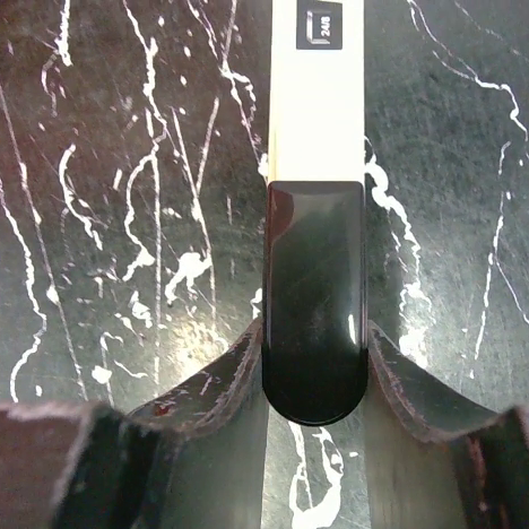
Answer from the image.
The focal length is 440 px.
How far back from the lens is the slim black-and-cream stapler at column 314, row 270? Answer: ~12.3 cm
